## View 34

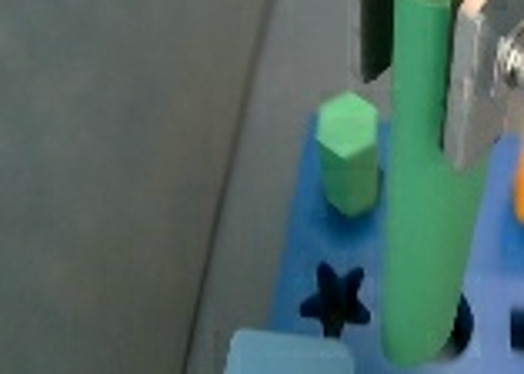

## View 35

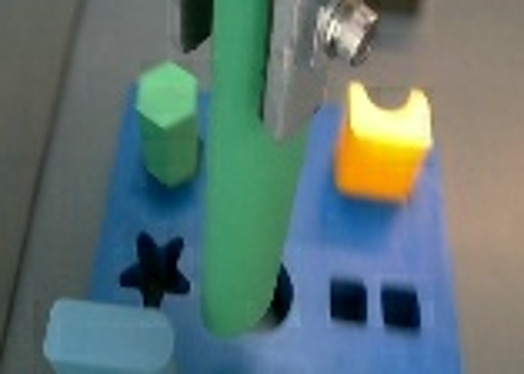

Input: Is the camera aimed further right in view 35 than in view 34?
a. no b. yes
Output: b. yes
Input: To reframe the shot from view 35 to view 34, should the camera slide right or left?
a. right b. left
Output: b. left
